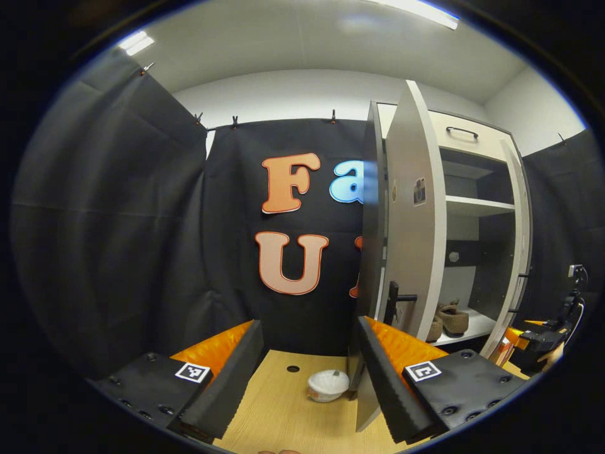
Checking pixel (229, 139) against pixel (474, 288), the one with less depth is pixel (474, 288).
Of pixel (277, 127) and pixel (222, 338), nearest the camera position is pixel (222, 338).
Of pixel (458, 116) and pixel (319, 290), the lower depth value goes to pixel (458, 116).
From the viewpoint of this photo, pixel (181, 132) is 30.0in away.
